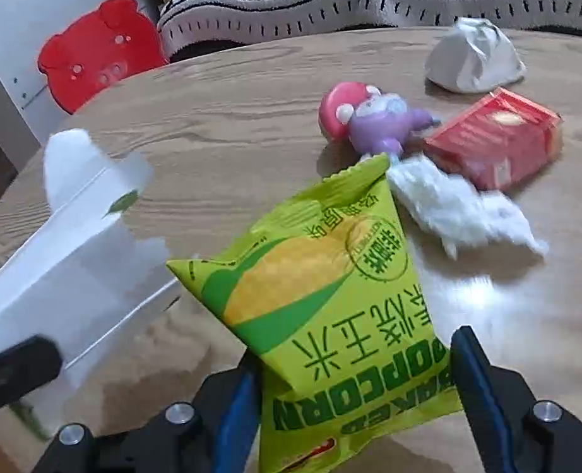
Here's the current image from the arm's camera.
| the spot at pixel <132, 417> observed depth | 0.194 m |
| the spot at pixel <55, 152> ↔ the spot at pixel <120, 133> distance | 0.315 m |
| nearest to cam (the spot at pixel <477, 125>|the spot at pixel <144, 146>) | the spot at pixel <477, 125> |
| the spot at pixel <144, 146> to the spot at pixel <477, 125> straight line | 0.323 m |
